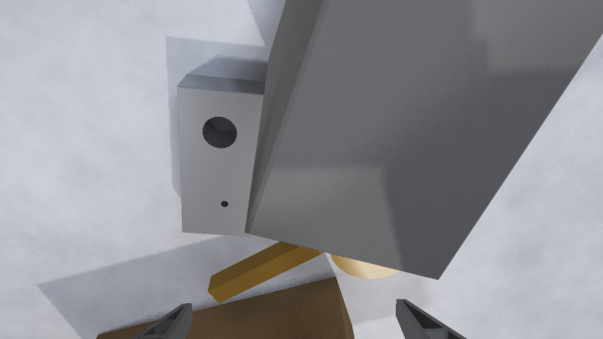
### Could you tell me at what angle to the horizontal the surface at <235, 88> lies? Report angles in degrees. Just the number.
88

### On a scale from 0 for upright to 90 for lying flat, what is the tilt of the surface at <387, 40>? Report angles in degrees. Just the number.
90

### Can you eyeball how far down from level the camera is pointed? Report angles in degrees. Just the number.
62

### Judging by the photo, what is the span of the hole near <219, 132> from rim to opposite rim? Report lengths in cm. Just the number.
1.9

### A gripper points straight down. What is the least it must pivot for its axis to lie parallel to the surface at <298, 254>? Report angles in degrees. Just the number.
90

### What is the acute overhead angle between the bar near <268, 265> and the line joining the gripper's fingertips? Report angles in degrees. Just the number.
30

